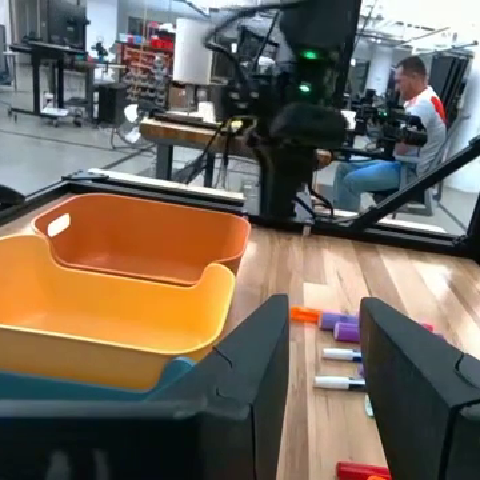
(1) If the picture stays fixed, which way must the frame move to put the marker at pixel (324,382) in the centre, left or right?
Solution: Right
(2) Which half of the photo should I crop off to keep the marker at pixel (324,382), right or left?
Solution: Left
